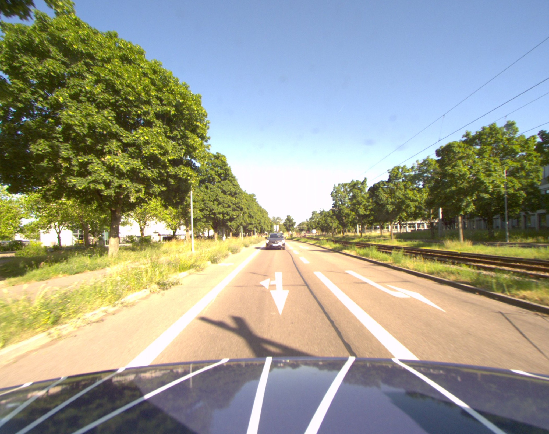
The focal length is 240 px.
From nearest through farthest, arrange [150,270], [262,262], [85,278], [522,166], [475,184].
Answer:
[150,270], [85,278], [262,262], [475,184], [522,166]

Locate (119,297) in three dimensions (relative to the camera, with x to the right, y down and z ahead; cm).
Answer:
(-351, 180, 531)

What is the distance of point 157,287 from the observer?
21.8ft

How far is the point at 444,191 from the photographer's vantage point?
19.0m

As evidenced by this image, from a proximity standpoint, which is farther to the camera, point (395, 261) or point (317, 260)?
point (317, 260)

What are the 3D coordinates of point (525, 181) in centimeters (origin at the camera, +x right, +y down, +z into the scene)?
(2920, -407, 2964)

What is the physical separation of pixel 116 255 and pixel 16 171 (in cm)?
588

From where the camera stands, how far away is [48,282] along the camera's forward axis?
7.74 metres

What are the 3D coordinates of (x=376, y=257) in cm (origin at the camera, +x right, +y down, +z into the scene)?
(525, 210, 1265)

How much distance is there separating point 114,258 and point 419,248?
23.3 m

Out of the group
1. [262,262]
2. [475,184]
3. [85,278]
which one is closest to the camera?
[85,278]

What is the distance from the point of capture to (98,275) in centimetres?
922

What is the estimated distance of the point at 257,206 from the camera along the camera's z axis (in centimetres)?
7055

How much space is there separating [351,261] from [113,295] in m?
11.3

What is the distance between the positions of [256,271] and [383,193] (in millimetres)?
24966

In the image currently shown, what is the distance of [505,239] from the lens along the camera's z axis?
93.2 ft

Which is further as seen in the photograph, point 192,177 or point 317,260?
point 317,260

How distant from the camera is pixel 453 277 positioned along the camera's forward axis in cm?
738

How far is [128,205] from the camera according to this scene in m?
14.5

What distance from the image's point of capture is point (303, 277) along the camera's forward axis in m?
8.93

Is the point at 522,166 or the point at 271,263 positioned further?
the point at 522,166

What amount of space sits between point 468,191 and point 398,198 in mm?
11622

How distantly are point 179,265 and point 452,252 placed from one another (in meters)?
18.3
